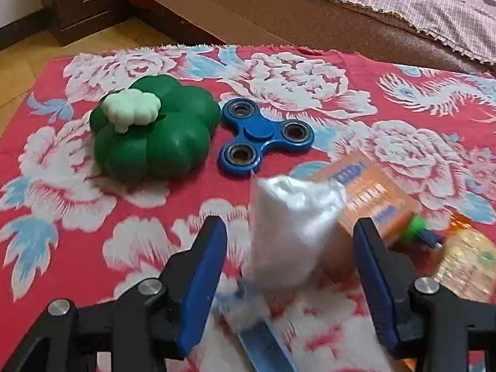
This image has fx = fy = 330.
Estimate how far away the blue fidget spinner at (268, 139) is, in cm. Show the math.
True size ≈ 5.5 cm
Edge pixels: (234, 137), (312, 142)
Size in the image = √((312 − 234)² + (142 − 137)²) = 78 px
Depth = focal length × true size ÷ size in the image = 330 × 5.5 ÷ 78 = 23.3 cm
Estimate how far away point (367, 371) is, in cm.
13.1
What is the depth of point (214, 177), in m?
0.20
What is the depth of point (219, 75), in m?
0.28
